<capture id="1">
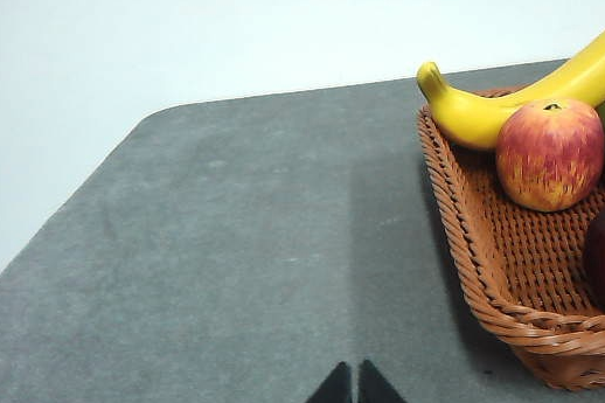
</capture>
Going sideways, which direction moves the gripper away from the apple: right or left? left
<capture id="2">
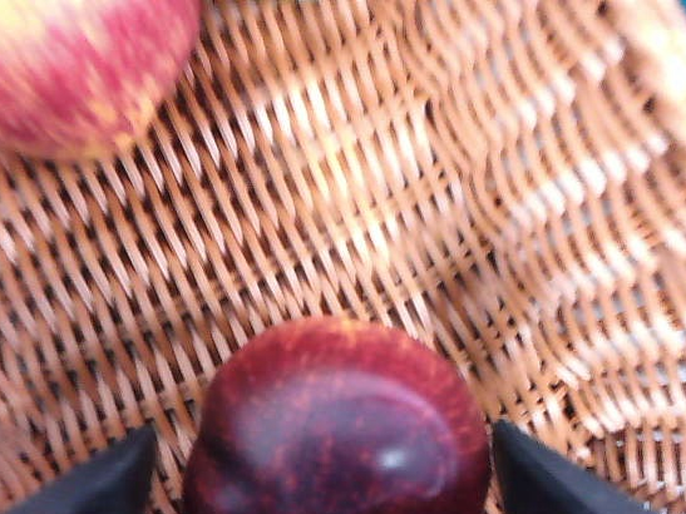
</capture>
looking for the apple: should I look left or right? left
